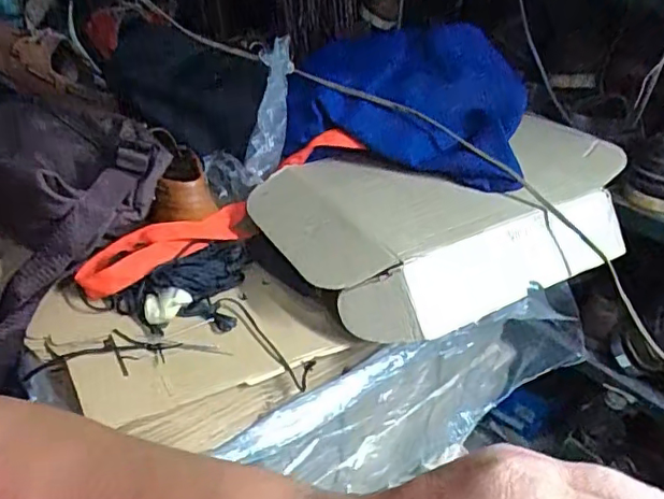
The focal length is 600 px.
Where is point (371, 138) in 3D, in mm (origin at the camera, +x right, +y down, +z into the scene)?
(41, -116, 620)

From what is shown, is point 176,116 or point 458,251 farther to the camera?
point 176,116

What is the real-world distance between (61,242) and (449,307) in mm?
346

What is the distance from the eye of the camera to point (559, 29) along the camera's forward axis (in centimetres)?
70.2

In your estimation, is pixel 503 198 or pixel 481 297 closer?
pixel 481 297

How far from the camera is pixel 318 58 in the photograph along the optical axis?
799 mm

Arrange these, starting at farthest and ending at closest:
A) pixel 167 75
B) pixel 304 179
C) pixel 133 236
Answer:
pixel 167 75, pixel 304 179, pixel 133 236

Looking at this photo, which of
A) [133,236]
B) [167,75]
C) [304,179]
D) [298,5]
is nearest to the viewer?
[133,236]

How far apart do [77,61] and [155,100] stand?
150 mm

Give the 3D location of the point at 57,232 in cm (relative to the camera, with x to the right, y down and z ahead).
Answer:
(-24.3, -1.5, 52.8)

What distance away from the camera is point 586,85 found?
0.742 m

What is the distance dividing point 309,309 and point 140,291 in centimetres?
15.3

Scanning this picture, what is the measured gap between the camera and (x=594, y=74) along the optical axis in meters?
0.732

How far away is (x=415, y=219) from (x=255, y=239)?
0.521 feet

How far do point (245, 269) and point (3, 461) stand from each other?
349 millimetres

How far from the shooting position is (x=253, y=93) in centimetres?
68.4

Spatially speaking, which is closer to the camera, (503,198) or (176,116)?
(503,198)

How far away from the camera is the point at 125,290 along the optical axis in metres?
0.528

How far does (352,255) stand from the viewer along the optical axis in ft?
1.688

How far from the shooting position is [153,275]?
0.524 meters

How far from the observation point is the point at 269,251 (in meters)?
0.581

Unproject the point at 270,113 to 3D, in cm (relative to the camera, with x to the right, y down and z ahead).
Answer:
(-6.1, -13.4, 58.7)

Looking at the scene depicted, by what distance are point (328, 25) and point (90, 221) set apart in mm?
517
